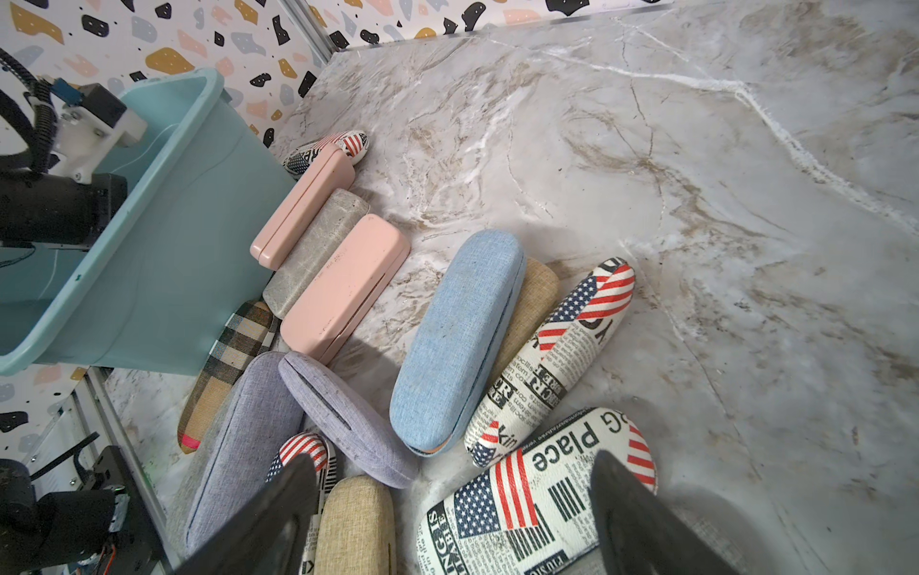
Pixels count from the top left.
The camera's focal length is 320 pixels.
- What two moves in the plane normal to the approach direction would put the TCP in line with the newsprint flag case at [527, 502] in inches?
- 1.7 inches to the right, then 4.3 inches down
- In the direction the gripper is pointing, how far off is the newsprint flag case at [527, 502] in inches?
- 2.3 inches
